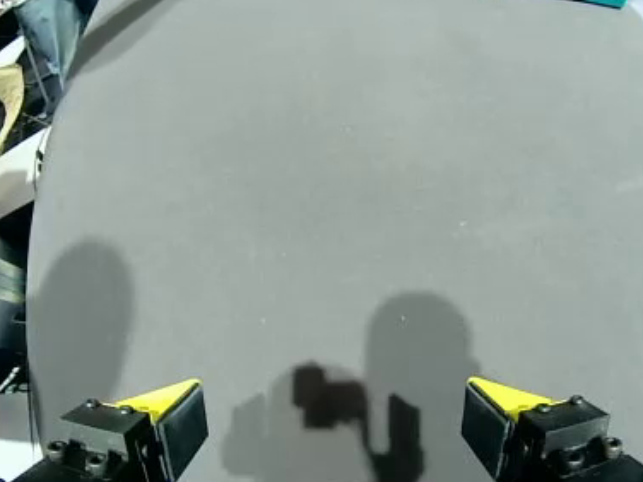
[request] Which one is farther, camera-wise: pixel 423,450 or pixel 436,36? Tell me briefly.
[reply] I think pixel 436,36.
[request] Estimate the real-world distance between pixel 359,334 and pixel 510,23. Answer in centimeters. Tell me briefly.
[reply] Just about 41.3 centimeters.
[request] For my depth test, please say which of pixel 127,246 and pixel 359,334 is the farther object. Tell me briefly.
[reply] The more distant is pixel 127,246.
[request] Out of pixel 510,23 and pixel 542,243, which one is the farther away? Tell me briefly.
[reply] Pixel 510,23 is the more distant one.
[request] How far does pixel 525,366 lie from the point of view of this shot (centimeters)? Tell me briefly.
[reply] It's 22.2 centimeters away.
[request] Compute the norm of the vector from pixel 525,366 to pixel 127,246. Answer in centimeters. Tell me briefly.
[reply] That's roughly 33.7 centimeters.
